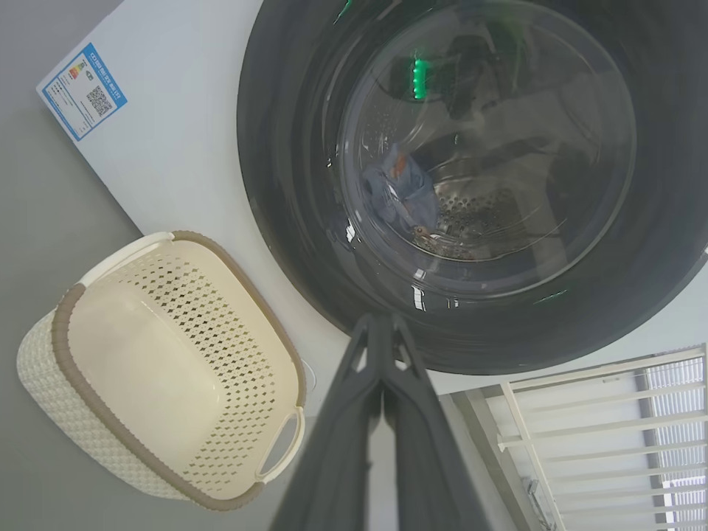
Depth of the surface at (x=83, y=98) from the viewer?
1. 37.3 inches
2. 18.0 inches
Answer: 2
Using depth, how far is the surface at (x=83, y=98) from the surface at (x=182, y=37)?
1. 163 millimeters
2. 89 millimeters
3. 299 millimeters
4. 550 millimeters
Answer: 1
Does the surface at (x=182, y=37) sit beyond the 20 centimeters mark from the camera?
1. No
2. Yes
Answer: 2
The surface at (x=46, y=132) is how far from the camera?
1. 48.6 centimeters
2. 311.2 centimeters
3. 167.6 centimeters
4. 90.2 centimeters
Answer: 1
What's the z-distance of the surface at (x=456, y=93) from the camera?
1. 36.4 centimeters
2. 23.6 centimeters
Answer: 1
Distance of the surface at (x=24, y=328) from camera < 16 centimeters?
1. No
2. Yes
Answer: 1
